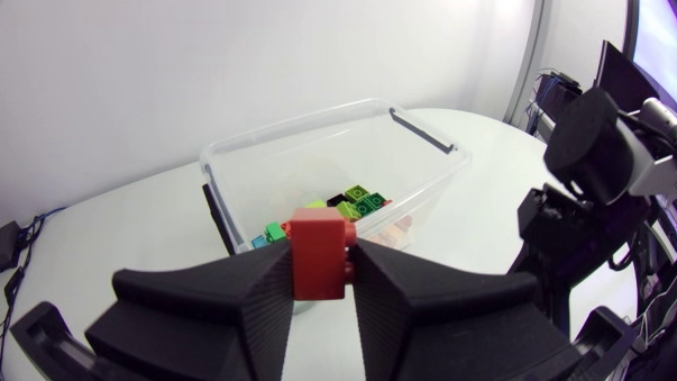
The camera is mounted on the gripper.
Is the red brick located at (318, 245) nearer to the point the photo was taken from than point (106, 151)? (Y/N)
Y
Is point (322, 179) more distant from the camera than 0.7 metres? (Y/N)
N
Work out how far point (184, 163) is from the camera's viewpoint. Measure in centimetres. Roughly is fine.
Roughly 51 centimetres
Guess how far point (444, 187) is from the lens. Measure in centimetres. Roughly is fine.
Roughly 25 centimetres
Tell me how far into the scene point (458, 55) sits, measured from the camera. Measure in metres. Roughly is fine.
Roughly 0.76 metres
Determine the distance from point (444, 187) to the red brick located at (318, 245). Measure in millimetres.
Roughly 205 millimetres
